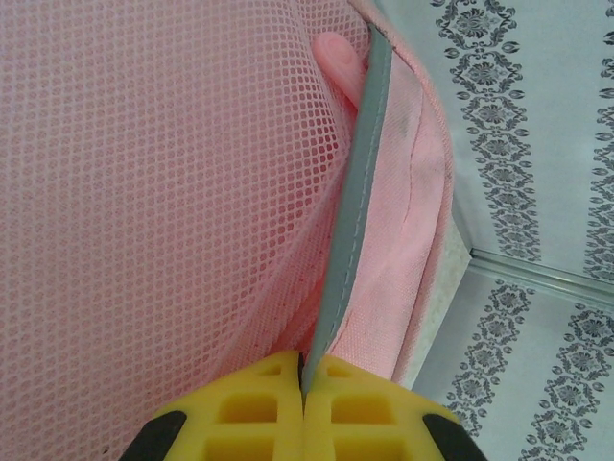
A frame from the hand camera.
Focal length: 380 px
What's the camera depth reading for pixel (513,421)?
=> roughly 61.9cm
distance from camera to pixel (187,333)?
=> roughly 10.6cm
Depth ordering question: pixel (368,396) in front of pixel (475,189) relative to the camera? Return a boolean.
=> true
how far apart pixel (475,189) and pixel (505,181)
=> roughly 5.4cm
Would you say pixel (315,407) is behind pixel (505,181), depth-wise, from the camera's view? Return a boolean.
=> false
Please give distance of pixel (513,421) from pixel (187,333).
=> roughly 70.1cm
From where this photo was taken, how far away is pixel (494,391)?
=> roughly 65.3cm
